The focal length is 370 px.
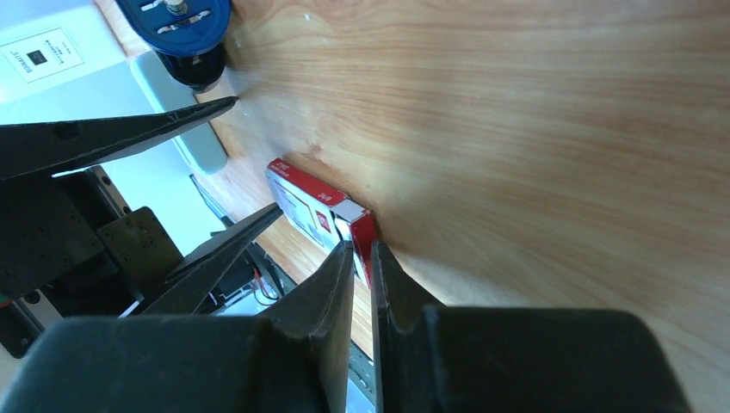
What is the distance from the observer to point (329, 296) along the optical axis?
3.46 inches

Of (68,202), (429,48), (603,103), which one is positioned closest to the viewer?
(603,103)

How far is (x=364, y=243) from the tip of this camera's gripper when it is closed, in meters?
0.008

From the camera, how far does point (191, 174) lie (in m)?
0.764

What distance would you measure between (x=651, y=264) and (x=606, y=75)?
35mm

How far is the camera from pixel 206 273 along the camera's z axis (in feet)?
0.614

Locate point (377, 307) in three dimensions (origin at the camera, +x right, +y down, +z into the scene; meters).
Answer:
(0.004, 0.023, 0.083)

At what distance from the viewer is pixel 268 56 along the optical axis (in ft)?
0.480

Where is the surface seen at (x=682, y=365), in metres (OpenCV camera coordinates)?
(0.062, 0.031, 0.071)

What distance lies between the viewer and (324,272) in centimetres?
10.6

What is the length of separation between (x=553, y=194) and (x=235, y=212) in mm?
466

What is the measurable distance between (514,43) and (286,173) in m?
0.140

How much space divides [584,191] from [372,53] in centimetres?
5.9

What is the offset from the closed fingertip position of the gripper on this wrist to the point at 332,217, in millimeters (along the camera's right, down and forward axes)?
(-6, -13, 2)

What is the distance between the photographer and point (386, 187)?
0.414ft

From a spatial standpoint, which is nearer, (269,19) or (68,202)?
(269,19)

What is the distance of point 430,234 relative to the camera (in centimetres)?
12.0

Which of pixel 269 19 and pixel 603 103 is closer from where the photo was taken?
pixel 603 103

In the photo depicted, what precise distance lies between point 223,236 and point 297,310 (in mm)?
147

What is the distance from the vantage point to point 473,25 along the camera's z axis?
0.068m

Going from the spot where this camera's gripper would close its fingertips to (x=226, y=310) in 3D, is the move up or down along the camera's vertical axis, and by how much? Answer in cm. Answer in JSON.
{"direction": "down", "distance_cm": 14.7}

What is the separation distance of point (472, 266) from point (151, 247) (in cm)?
17.9

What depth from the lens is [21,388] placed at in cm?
3.0

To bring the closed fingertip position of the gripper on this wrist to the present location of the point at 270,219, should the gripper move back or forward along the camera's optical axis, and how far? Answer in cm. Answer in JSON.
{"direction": "forward", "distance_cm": 6.7}

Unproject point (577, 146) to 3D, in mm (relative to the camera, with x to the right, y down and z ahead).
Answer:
(38, -10, 64)

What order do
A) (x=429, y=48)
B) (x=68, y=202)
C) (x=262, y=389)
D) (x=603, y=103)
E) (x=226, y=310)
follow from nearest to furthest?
(x=262, y=389) → (x=603, y=103) → (x=429, y=48) → (x=68, y=202) → (x=226, y=310)

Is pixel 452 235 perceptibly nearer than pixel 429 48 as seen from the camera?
No
